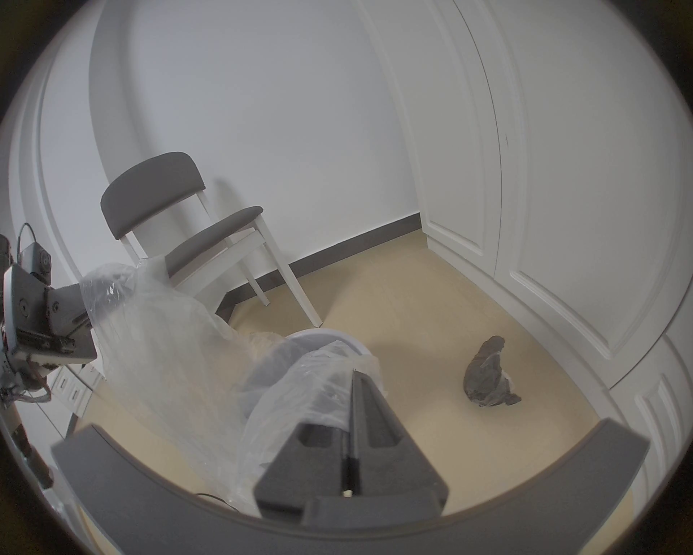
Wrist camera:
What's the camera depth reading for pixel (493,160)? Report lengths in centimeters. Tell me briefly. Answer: Roughly 28.1 centimetres.
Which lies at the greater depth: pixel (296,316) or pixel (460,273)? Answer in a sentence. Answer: That's pixel (296,316).
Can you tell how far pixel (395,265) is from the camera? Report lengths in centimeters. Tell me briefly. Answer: Maybe 79.5 centimetres.
